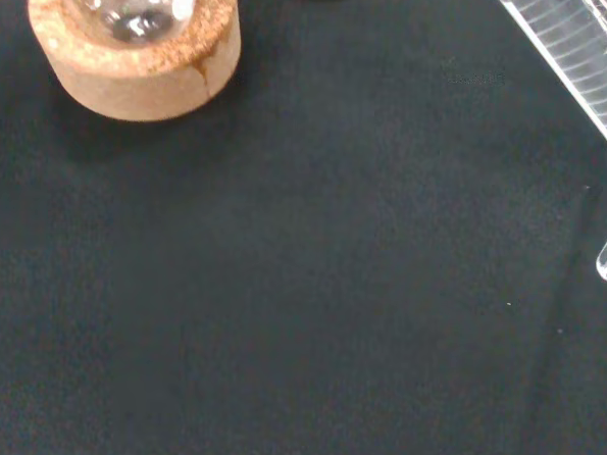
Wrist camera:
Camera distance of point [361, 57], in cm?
27.5 centimeters.

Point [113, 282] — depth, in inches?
8.9 inches.

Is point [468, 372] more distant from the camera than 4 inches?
Yes.

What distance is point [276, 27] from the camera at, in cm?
27.9 centimeters.

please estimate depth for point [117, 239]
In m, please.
0.234 meters.

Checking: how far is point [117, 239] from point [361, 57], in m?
0.130 meters.

